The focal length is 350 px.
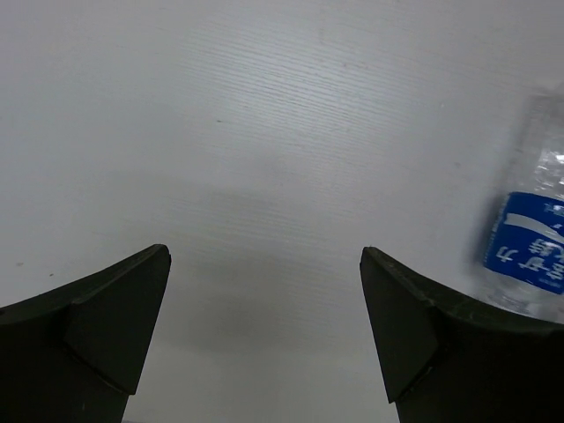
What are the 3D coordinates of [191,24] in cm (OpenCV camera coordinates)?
(-6.8, -15.4, 27.7)

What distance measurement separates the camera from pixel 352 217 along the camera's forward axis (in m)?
0.304

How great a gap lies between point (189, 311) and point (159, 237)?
2.83 inches

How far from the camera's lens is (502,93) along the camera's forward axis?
0.292 metres

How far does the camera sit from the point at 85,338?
8.8 cm

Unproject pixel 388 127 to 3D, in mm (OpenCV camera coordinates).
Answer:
(96, -74, 293)

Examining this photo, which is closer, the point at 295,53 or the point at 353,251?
the point at 295,53

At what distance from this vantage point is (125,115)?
286 millimetres

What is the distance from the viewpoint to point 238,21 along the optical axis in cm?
27.8

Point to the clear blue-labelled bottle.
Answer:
(529, 247)

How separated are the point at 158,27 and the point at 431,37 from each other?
0.735 feet

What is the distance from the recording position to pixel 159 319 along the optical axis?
0.312m

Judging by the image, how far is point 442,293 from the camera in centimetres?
9.2

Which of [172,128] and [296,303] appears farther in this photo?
[296,303]

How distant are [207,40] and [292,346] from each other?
0.276 metres

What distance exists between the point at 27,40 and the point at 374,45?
281 millimetres

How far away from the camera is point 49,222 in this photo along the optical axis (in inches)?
11.68

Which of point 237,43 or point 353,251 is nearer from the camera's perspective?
point 237,43
